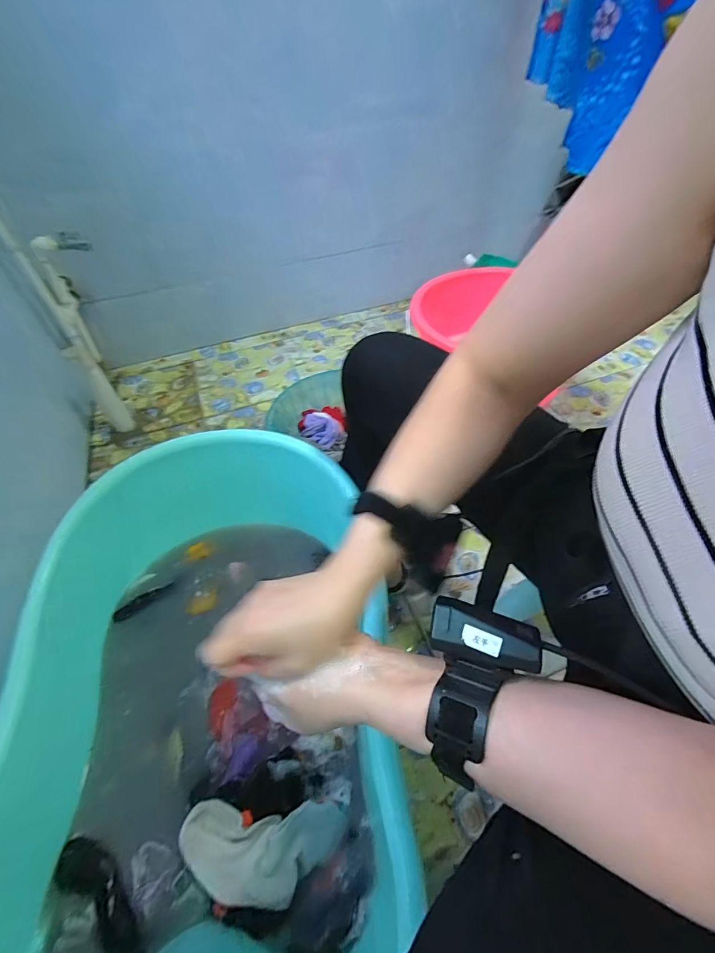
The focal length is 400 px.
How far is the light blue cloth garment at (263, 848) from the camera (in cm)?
45.4
